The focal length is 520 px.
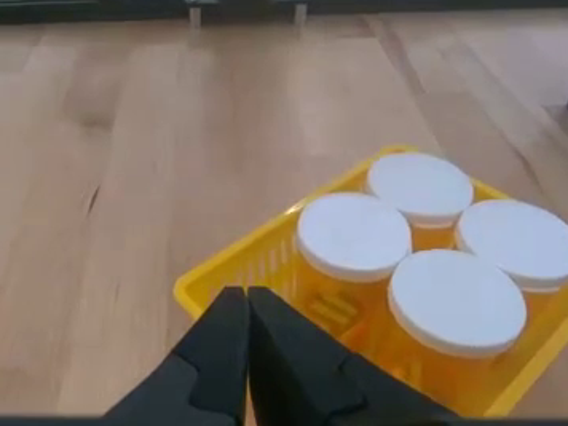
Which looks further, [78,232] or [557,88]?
[557,88]

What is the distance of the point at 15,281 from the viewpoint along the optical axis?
26.9 centimetres

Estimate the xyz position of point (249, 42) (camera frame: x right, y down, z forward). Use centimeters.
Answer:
(-3.5, -16.6, 51.1)

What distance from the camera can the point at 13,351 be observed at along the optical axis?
23.6 centimetres

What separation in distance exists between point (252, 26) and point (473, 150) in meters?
0.264

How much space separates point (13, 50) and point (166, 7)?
0.164 m

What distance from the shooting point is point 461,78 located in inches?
18.60

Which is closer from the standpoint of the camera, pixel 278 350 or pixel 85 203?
pixel 278 350

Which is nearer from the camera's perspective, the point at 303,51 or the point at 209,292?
the point at 209,292

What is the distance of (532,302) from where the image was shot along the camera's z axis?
21.4 centimetres

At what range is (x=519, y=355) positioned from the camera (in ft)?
0.676

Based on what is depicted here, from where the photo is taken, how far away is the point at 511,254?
0.218m

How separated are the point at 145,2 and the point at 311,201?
39.3 cm

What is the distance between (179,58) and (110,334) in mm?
308

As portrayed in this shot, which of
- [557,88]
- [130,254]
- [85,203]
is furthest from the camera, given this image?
[557,88]

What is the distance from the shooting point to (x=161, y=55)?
48.3 centimetres

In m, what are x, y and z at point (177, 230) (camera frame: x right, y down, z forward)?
(-0.065, 0.011, 0.308)

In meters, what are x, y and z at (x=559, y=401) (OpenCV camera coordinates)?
(0.121, 0.084, 0.250)

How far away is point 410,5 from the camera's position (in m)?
0.578

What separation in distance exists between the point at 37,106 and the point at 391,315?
0.338 m

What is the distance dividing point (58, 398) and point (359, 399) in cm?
20.4

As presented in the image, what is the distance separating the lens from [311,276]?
21.9cm

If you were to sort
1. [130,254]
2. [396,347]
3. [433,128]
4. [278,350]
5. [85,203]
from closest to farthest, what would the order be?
[278,350]
[396,347]
[130,254]
[85,203]
[433,128]
